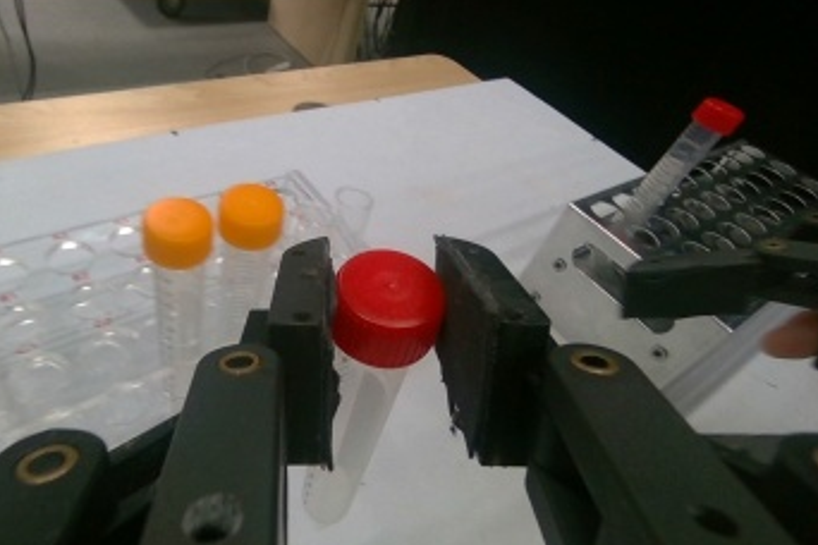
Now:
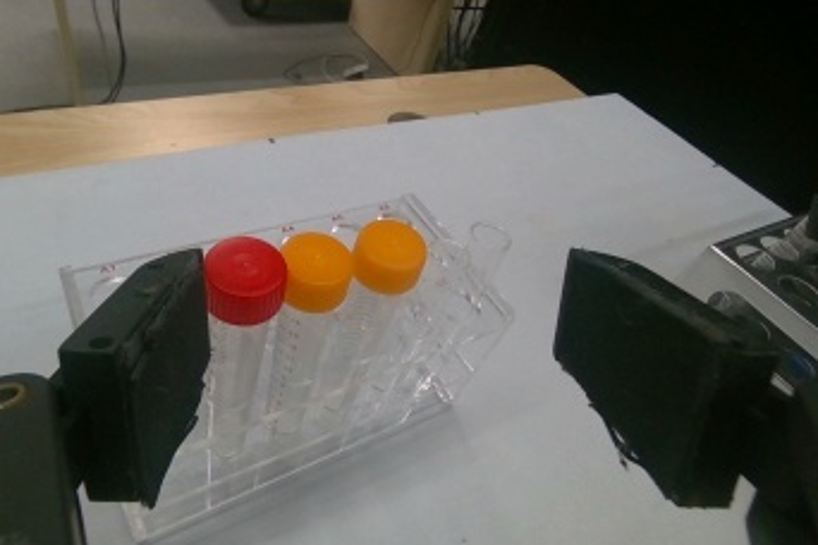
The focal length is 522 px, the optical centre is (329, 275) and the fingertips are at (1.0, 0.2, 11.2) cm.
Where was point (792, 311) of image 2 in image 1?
[636, 256]
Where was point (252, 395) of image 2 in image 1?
[146, 361]
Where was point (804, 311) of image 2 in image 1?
[645, 255]
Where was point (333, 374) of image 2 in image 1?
[225, 336]
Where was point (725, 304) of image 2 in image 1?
[590, 255]
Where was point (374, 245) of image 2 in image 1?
[235, 206]
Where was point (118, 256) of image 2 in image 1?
[3, 241]
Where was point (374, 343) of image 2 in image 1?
[256, 302]
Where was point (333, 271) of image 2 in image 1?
[192, 229]
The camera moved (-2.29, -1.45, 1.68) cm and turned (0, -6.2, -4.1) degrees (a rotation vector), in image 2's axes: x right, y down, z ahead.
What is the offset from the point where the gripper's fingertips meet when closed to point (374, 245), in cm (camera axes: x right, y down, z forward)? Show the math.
In image 1: (235, 206)
Lens distortion: small
Without the rotation = (235, 206) rotated by (0, 6.2, 4.1) degrees = (297, 202)
Shift in x = 297 − 374 = -77 px
Pixels from centre = 297 − 329 = -32 px
Depth = (focal length × move right − pixels from centre × move ahead) / shift = (522 × (-2.29) − (-32) × 1.68) / (-77) = (-1195.38 − (-53.76)) / (-77) = -1141.62 / (-77) = 14.8 cm
Right of the camera = (x − centre x) × depth / focal length = (374 − 329) × 14.8 / 522 = 1.3 cm
Down from the camera = (y − centre y) × depth / focal length = (245 − 275) × 14.8 / 522 = -0.9 cm
Offset = (right, down, depth) − fingertips = (1.3, -0.9, 14.8) − (1.0, 0.2, 11.2) = (0.3, -1.1, 3.6) cm
Between the fingers? no
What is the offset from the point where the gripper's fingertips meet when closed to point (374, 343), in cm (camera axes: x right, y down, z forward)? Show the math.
In image 1: (256, 302)
Lens distortion: small
Without the rotation = (256, 302) rotated by (0, 6.2, 4.1) degrees = (311, 299)
Shift in x = 311 − 374 = -63 px
Pixels from centre = 311 − 329 = -18 px
Depth = (focal length × move right − pixels from centre × move ahead) / shift = (522 × (-2.29) − (-18) × 1.68) / (-63) = (-1195.38 − (-30.24)) / (-63) = -1165.14 / (-63) = 18.5 cm
Right of the camera = (x − centre x) × depth / focal length = (374 − 329) × 18.5 / 522 = 1.6 cm
Down from the camera = (y − centre y) × depth / focal length = (343 − 275) × 18.5 / 522 = 2.4 cm
Offset = (right, down, depth) − fingertips = (1.6, 2.4, 18.5) − (1.0, 0.2, 11.2) = (0.6, 2.2, 7.3) cm
Between the fingers? no
